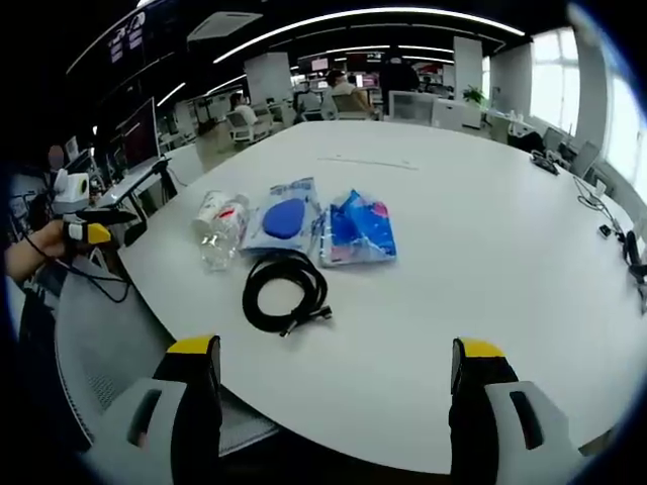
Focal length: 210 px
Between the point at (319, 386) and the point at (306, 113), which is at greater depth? The point at (306, 113) is farther.
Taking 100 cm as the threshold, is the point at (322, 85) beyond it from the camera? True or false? true
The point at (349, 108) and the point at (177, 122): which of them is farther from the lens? My answer is the point at (177, 122).
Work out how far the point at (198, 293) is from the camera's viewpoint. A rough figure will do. The depth is 27 cm.
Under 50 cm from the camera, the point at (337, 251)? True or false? true
